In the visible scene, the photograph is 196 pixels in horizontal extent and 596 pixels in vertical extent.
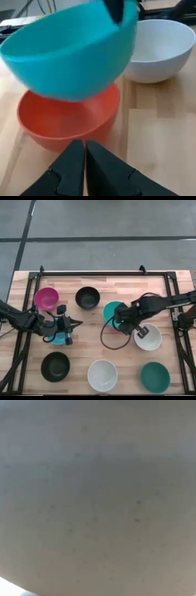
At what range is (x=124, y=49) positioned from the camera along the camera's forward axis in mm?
238

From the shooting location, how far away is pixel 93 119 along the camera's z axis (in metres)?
0.388

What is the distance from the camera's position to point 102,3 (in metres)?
0.298

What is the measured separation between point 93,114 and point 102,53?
19.2 cm

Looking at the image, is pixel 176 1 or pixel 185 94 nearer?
pixel 185 94

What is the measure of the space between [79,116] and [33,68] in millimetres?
199

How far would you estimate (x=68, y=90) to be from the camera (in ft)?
0.761

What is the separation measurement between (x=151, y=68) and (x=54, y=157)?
20.6 centimetres

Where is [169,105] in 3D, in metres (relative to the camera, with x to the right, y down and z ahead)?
(0.114, 0.013, 0.412)

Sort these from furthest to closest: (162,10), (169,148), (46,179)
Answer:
(162,10) > (169,148) > (46,179)

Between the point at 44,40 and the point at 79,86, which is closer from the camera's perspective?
the point at 79,86

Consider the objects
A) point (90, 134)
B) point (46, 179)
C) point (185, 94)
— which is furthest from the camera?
point (185, 94)

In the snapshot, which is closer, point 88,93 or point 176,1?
point 88,93

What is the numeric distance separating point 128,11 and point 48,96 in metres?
0.119

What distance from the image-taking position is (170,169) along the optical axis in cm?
32.3

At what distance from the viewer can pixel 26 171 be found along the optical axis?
1.111 ft

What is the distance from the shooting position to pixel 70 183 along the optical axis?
0.064 m

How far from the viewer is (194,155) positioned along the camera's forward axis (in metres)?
0.336

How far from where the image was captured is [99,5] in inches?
11.90

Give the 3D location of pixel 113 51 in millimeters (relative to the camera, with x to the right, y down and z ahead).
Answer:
(13, -42, 224)

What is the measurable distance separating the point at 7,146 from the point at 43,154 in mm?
69

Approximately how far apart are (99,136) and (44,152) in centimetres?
10.7

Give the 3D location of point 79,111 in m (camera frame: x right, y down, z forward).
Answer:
(-0.032, 0.023, 0.406)
